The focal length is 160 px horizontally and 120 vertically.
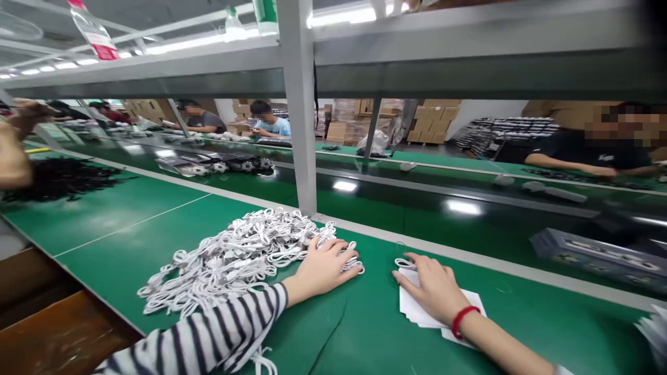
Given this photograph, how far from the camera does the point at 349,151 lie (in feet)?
4.382

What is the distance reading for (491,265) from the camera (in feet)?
1.133

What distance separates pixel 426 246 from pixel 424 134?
5.388m

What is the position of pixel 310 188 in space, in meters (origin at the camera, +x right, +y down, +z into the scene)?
(-0.058, 0.002, 0.421)

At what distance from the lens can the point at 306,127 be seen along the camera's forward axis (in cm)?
32.1

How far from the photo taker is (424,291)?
27.3 centimetres

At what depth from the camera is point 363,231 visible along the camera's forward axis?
1.445 ft

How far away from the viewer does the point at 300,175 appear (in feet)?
1.297

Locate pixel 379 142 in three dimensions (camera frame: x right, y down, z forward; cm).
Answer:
(29.5, -37.7, 102.9)

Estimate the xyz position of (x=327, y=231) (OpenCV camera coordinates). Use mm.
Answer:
(-13, 142, 398)

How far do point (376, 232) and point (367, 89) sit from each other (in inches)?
38.19

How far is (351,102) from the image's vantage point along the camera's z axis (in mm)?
3829

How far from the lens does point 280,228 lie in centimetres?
38.6

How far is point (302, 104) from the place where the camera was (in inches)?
11.53
